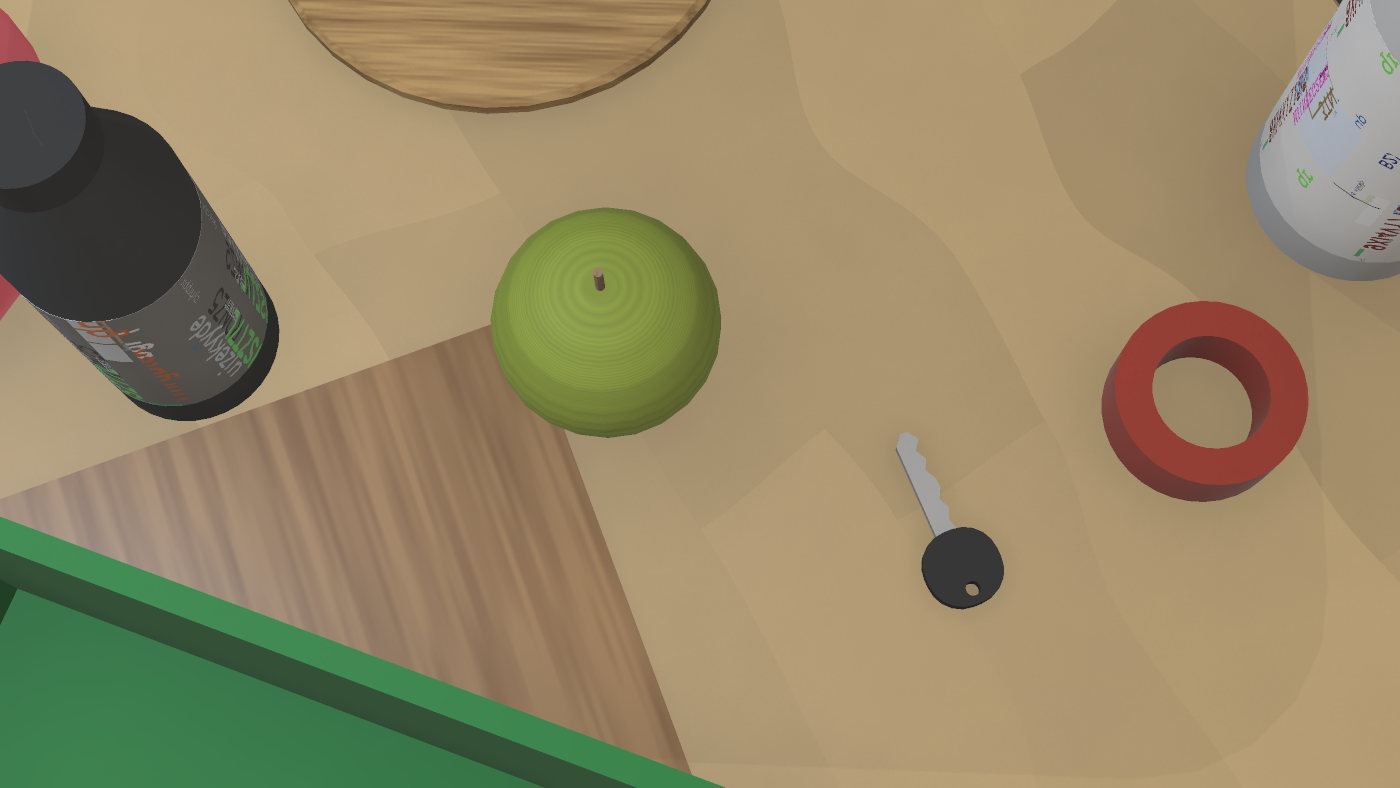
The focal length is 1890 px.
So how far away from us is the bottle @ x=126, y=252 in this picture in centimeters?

~43.4 cm

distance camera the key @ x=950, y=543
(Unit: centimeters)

~51.7 cm

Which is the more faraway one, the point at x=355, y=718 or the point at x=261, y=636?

The point at x=355, y=718

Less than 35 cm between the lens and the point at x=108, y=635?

No

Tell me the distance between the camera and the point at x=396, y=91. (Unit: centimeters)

~55.8 cm

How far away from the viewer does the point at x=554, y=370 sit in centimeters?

~48.5 cm

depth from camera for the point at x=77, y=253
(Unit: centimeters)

~42.7 cm

